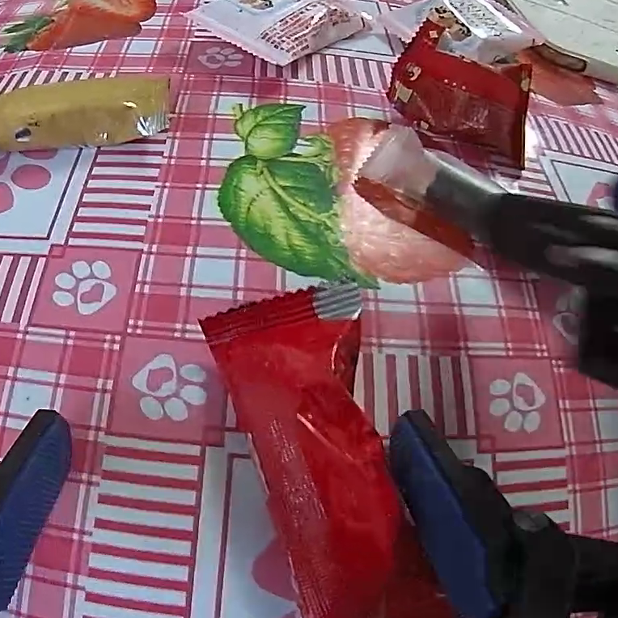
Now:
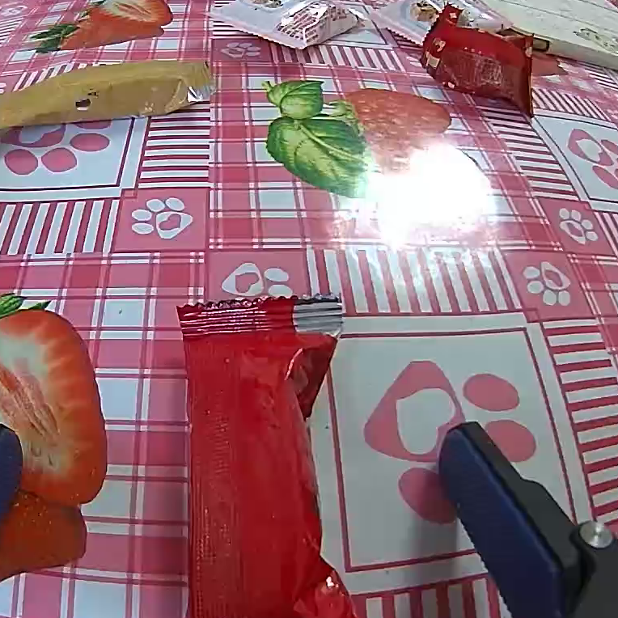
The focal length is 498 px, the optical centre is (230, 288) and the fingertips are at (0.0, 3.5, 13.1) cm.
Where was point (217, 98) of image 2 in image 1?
[177, 125]
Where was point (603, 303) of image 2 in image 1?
[580, 427]
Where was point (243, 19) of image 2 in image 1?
[225, 22]
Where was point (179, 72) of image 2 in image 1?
[133, 95]
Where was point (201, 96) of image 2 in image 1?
[152, 127]
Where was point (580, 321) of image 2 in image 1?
[544, 452]
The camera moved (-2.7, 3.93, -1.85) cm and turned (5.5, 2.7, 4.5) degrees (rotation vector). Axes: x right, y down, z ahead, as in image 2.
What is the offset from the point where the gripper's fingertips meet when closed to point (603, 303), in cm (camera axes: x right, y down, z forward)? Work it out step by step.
Same point in image 1: (580, 427)
Lens distortion: too large to triangulate
Depth by eye: about 13.8 cm
Right of the camera: about 13.0 cm
Down from the camera: about 0.5 cm
From the fingertips = (right, down, depth) - fingertips = (13.0, 0.5, 13.8) - (0.0, 3.5, 13.1) = (13.0, -3.0, 0.7) cm
Would closing now pinch that exact spot? no
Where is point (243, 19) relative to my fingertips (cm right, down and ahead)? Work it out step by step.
Same point in image 1: (225, 22)
Lens distortion: too large to triangulate
Depth by eye: about 22.4 cm
Right of the camera: about 0.6 cm
Down from the camera: about -13.6 cm
From the fingertips = (right, down, depth) - fingertips = (0.6, -13.6, 22.4) - (0.0, 3.5, 13.1) = (0.6, -17.1, 9.3) cm
Would closing now pinch that exact spot? no
